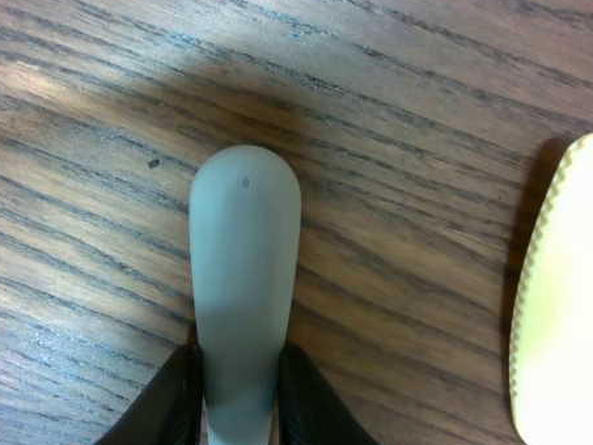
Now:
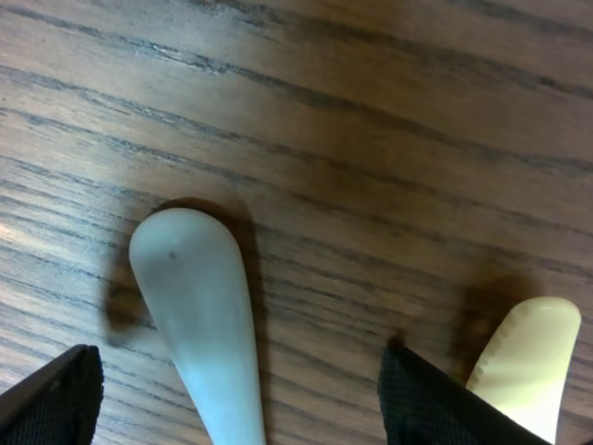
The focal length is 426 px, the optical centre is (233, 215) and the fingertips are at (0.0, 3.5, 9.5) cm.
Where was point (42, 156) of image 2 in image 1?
out of view
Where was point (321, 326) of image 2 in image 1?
[372, 205]
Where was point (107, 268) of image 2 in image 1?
[152, 133]
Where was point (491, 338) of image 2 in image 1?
[544, 201]
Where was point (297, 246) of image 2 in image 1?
[352, 104]
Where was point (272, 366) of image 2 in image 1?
[317, 263]
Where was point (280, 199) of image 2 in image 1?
[340, 49]
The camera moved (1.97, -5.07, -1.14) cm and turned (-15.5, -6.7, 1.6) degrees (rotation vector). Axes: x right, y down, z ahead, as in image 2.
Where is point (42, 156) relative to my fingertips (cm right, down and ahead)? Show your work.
Same point in image 1: out of view, so can't triangulate
Depth by eye ≈ 8.1 cm
Right of the camera = (x − centre x) × depth / focal length = (42 − 233) × 8.1 / 426 = -3.6 cm
Down from the camera = (y − centre y) × depth / focal length = (156 − 215) × 8.1 / 426 = -1.1 cm
From the fingertips = (right, down, depth) − fingertips = (-3.6, -1.1, 8.1) − (0.0, 3.5, 9.5) = (-3.6, -4.6, -1.4) cm
Is that point where the fingertips would close? no
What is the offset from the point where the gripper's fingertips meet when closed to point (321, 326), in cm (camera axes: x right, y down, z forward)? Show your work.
Same point in image 1: (372, 205)
Lens distortion: small
Without the rotation = (372, 205) rotated by (15.5, 6.7, -1.6) degrees = (436, 77)
Disparity in y = 77 − 326 = -249 px
Pixels from centre = 77 − 215 = -138 px
Depth = (focal length × move down − pixels from centre × move ahead) / disparity = (426 × (-5.07) − (-138) × (-1.14)) / (-249) = (-2159.82 − 157.32) / (-249) = -2317.14 / (-249) = 9.3 cm
Right of the camera = (x − centre x) × depth / focal length = (321 − 233) × 9.3 / 426 = 1.9 cm
Down from the camera = (y − centre y) × depth / focal length = (326 − 215) × 9.3 / 426 = 2.4 cm
From the fingertips = (right, down, depth) − fingertips = (1.9, 2.4, 9.3) − (0.0, 3.5, 9.5) = (1.9, -1.1, -0.2) cm
Is that point where the fingertips would close? maybe
